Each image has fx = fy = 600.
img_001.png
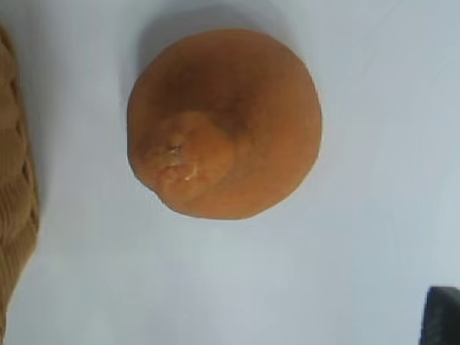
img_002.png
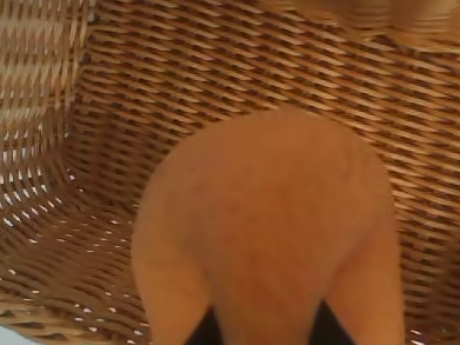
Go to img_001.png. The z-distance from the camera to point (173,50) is 10.2 inches.
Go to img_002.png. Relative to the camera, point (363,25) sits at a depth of 10.3 inches.
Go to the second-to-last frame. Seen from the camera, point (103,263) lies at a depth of 12.4 inches.
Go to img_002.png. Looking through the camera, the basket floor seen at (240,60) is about 11.5 inches away.
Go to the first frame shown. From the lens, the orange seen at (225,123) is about 8.7 inches away.
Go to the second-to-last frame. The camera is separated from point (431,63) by 10.5 inches.
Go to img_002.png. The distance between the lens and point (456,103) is 10.3 inches.
